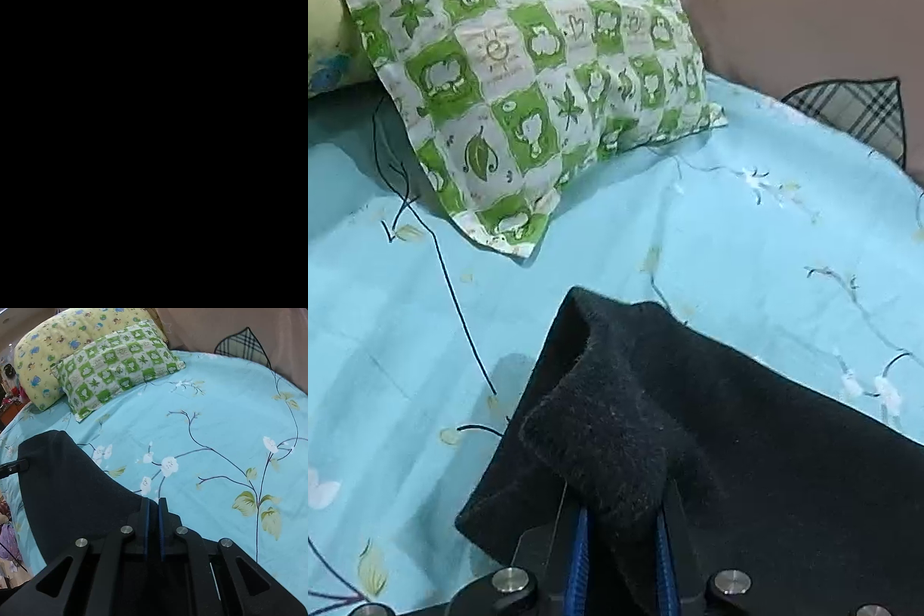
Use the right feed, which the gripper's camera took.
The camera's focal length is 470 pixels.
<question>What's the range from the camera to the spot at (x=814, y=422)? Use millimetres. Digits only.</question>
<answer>197</answer>
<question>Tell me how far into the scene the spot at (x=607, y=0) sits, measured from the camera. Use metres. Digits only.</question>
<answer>0.301</answer>
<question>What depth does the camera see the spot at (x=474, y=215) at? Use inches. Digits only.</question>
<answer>10.1</answer>
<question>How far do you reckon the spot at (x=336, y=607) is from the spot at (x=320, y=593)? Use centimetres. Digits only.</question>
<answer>0.7</answer>
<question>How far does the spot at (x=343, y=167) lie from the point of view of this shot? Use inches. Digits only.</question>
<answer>9.6</answer>
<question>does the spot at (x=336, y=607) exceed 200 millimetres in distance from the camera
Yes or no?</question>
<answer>no</answer>
